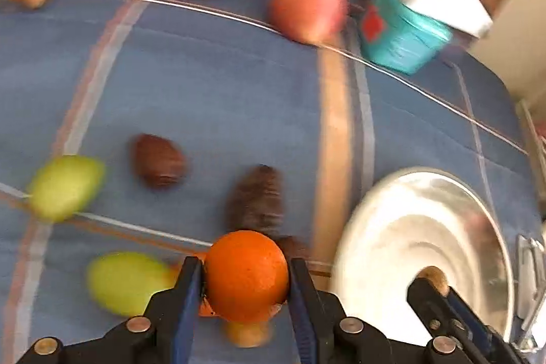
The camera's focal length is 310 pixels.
Measure the straight-line distance from the dark wrinkled date located at (256, 202) to the tangerine located at (245, 266). In centimeters, please. Leave out the unit.
9.5
Need depth of the tangerine located at (245, 266) from the camera. In centimeters, please. Leave out the unit.
9.9
Depth-wise, which is further back, the blue cloth located at (4, 82) or the green fruit located at (66, 184)?
blue cloth
